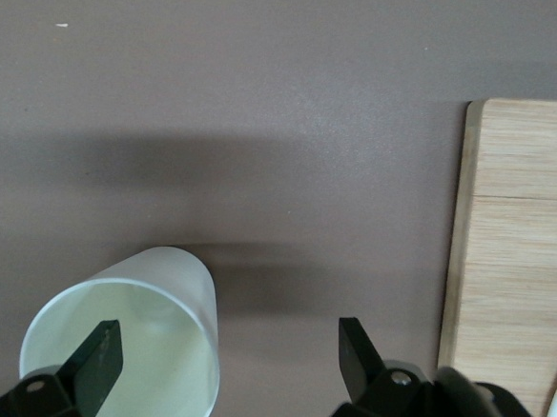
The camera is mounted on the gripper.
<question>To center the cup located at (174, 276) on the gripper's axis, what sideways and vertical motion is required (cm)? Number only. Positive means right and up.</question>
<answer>[-2.3, 2.3]</answer>
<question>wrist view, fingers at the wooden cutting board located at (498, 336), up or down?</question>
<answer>down</answer>
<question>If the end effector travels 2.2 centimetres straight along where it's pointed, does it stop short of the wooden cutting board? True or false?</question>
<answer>True</answer>
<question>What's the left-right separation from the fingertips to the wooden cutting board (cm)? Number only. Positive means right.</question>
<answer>14.9</answer>
